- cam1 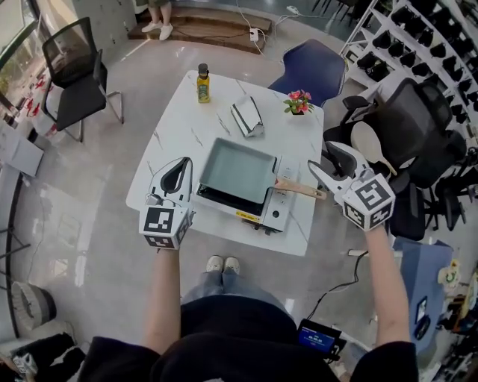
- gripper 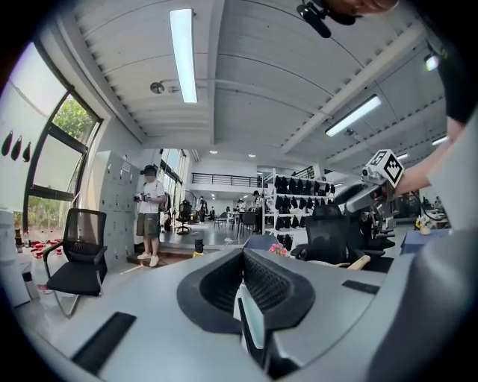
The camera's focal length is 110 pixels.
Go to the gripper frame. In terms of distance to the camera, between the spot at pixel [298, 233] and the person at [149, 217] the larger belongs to the spot at pixel [298, 233].
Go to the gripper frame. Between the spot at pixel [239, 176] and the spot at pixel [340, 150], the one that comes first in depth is the spot at pixel [340, 150].
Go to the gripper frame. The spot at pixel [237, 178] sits 4.81 meters from the camera.
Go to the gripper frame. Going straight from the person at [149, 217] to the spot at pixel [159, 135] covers 2.16 meters.
